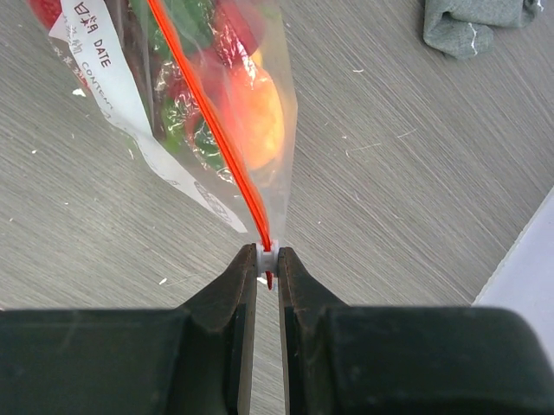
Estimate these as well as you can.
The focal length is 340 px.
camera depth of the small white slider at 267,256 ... 0.134 meters.
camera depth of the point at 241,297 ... 0.088 meters.
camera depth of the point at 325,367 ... 0.038 meters.
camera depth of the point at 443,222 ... 0.426 meters.
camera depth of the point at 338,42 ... 0.353 meters.
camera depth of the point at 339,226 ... 0.382 meters.
